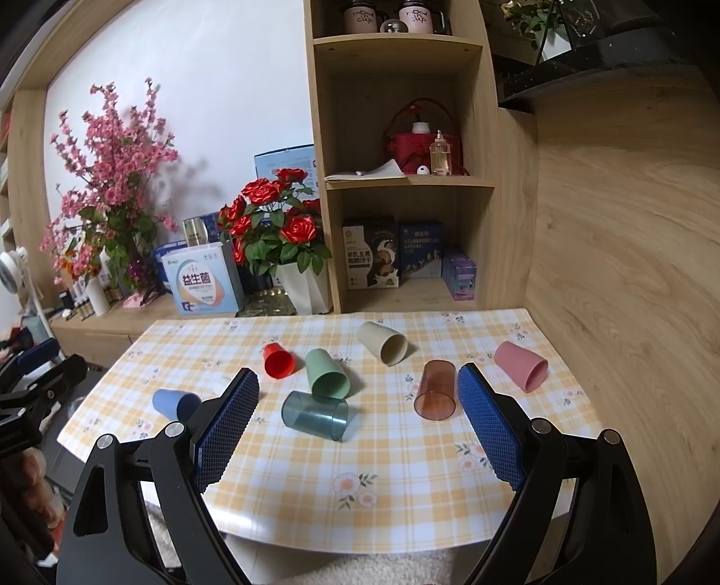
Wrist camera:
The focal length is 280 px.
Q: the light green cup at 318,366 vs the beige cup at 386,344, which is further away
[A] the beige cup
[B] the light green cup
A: A
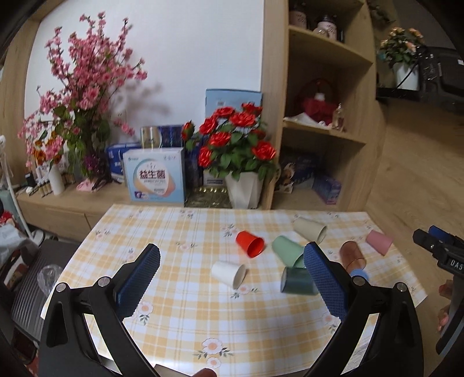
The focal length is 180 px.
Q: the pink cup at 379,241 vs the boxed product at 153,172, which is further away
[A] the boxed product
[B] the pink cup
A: A
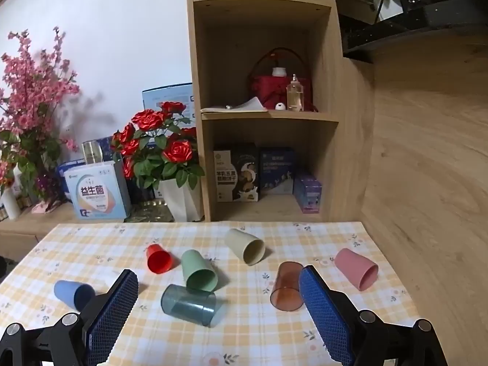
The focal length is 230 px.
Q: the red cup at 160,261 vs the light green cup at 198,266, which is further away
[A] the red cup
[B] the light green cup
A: A
